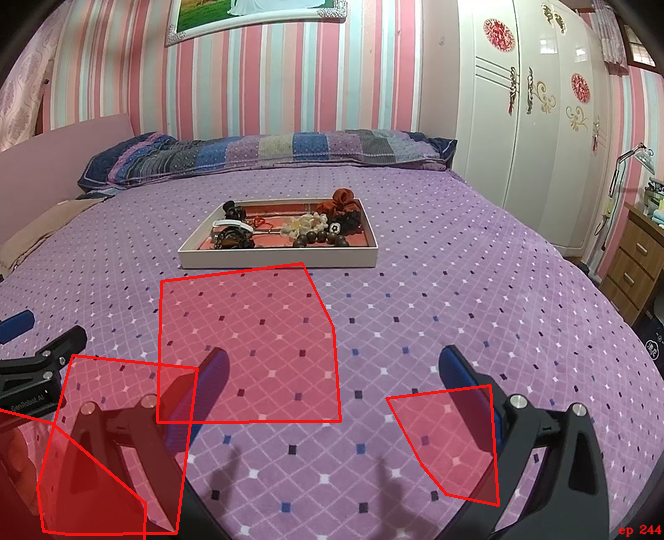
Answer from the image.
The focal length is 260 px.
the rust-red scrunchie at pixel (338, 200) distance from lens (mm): 536
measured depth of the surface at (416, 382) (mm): 216
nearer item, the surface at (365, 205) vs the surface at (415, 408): surface at (415, 408)
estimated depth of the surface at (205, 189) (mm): 823
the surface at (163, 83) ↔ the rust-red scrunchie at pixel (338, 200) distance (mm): 1972
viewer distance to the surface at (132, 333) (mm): 248
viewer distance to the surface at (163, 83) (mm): 1227
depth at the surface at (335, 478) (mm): 141
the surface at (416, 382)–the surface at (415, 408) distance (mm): 29
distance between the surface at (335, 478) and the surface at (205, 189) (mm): 943
